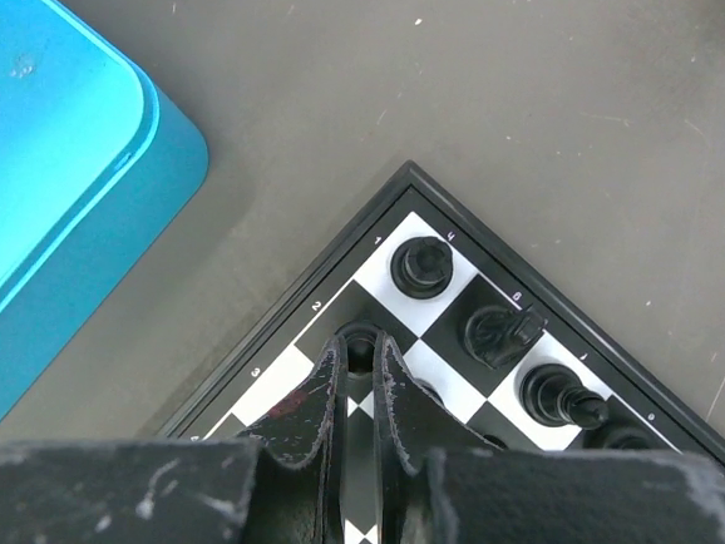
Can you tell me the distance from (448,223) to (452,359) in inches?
2.12

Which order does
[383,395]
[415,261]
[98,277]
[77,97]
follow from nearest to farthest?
[383,395], [415,261], [98,277], [77,97]

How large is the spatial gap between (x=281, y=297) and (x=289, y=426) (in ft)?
0.383

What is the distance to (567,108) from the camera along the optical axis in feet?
0.722

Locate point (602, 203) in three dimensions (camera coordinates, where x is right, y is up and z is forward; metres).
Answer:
(0.107, 0.031, 0.216)

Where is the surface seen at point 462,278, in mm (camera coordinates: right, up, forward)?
(40, -3, 194)

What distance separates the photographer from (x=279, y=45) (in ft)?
0.741

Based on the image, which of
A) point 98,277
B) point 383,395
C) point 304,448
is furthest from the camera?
point 98,277

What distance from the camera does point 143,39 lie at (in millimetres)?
228

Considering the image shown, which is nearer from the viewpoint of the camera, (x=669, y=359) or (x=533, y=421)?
(x=533, y=421)

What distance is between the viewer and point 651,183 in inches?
8.51

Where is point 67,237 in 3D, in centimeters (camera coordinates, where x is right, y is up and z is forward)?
(-10.0, 1.2, 16.8)

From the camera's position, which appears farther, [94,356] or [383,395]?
[94,356]

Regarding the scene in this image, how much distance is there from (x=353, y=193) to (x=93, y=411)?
148mm

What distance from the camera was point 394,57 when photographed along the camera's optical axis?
0.224m

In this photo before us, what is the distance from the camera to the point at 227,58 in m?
0.226

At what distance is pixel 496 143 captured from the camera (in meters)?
0.219

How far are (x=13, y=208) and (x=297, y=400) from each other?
197 millimetres

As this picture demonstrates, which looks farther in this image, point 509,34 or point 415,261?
point 509,34

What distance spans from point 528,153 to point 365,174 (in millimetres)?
74

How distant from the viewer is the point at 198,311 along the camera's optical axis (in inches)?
8.52

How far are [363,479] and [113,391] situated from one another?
16.1cm

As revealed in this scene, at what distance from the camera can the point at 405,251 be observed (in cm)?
18.7
